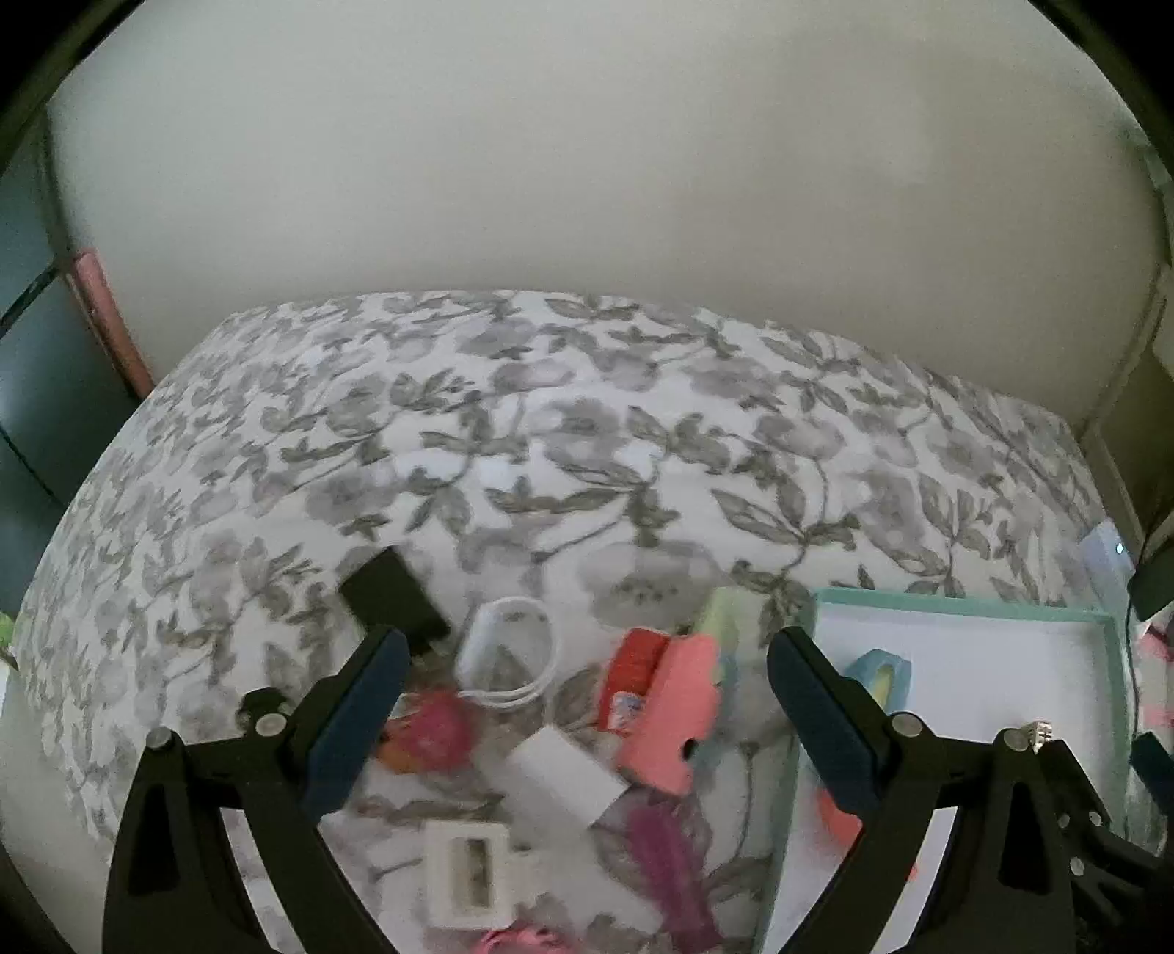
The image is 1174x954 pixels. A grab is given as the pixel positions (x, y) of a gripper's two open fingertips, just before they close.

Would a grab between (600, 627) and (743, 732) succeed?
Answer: Yes

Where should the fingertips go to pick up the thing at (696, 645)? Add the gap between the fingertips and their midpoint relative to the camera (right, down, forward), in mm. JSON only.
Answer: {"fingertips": [[588, 652], [726, 746]], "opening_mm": 78, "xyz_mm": [32, 88, 189]}

